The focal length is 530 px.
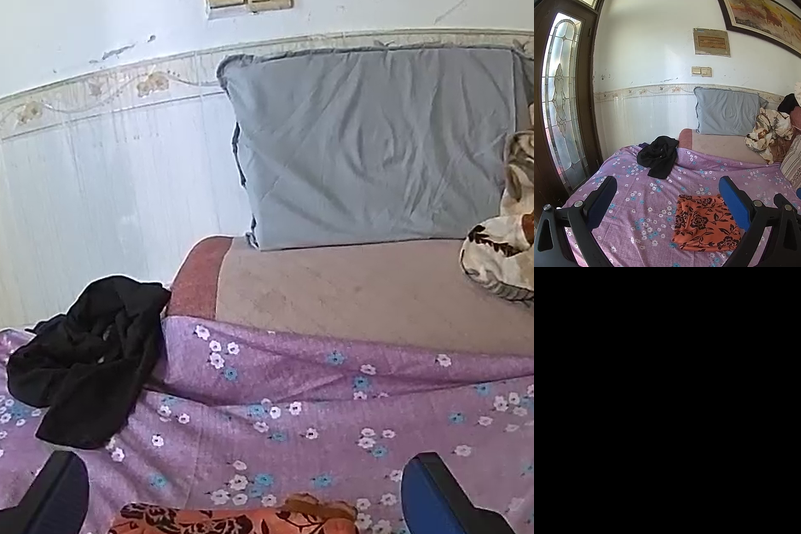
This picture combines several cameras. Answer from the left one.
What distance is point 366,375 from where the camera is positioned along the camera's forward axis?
0.778 metres

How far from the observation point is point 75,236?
1128 mm

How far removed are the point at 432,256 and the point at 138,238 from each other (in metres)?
0.614

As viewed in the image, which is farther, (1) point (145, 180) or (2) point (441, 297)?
(1) point (145, 180)

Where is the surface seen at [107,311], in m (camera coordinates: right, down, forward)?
(-0.297, 0.081, 0.941)

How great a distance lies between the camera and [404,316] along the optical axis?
0.797 meters

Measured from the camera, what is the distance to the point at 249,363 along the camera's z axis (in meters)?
0.813

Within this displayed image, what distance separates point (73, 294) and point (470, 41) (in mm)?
1038

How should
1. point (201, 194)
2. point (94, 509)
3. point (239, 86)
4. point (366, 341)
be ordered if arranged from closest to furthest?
point (94, 509), point (366, 341), point (239, 86), point (201, 194)

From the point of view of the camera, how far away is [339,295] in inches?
32.75

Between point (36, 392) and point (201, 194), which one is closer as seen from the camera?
point (36, 392)

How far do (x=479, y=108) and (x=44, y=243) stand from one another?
970mm

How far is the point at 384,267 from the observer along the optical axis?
857mm

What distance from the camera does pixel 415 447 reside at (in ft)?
2.106

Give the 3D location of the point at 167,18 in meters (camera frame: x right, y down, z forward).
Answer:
(-0.201, -0.521, 0.991)

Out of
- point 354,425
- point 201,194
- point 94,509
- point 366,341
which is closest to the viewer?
point 94,509

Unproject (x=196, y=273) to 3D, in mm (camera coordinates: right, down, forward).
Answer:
(-126, 11, 939)

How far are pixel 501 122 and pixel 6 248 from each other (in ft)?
3.662

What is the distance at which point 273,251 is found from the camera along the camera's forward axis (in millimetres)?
944

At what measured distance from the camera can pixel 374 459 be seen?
630 mm

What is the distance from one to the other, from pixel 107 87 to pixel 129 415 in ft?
2.230

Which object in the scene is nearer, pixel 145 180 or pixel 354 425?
pixel 354 425

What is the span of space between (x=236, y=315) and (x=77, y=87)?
24.56 inches
